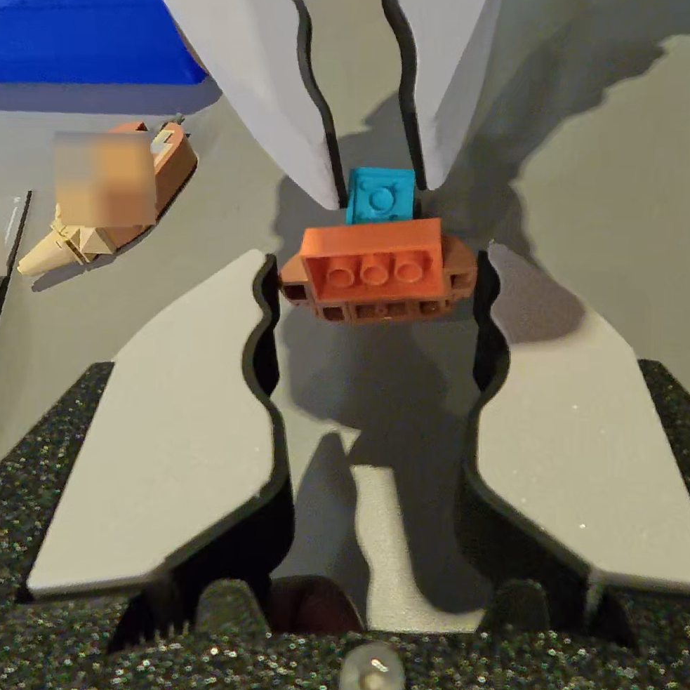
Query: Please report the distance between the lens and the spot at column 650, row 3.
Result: It's about 29.6cm away.
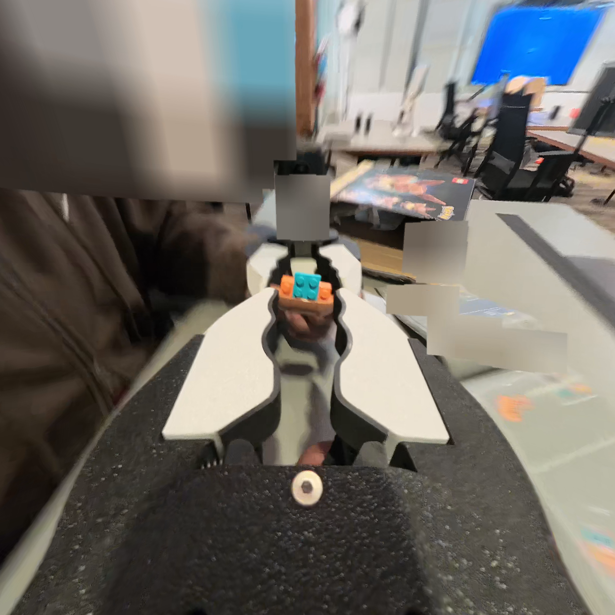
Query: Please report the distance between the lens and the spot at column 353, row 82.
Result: It's about 493.0cm away.
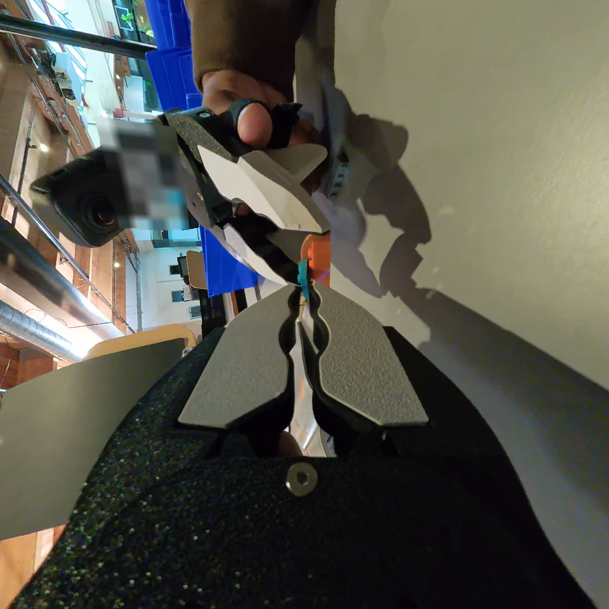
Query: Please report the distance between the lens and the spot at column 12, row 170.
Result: It's about 347.2cm away.
